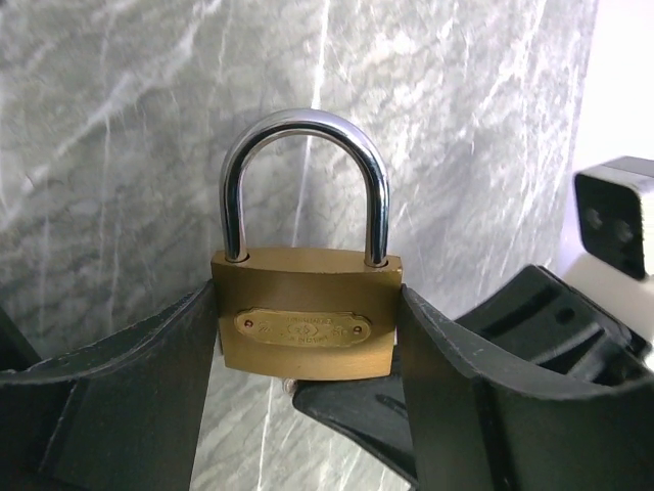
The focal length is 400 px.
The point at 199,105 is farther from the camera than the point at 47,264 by 0.021 meters.
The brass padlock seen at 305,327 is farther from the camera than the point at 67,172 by 0.028 meters.
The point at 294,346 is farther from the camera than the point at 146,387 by 0.058 meters.
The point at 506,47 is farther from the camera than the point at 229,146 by 0.135 meters.
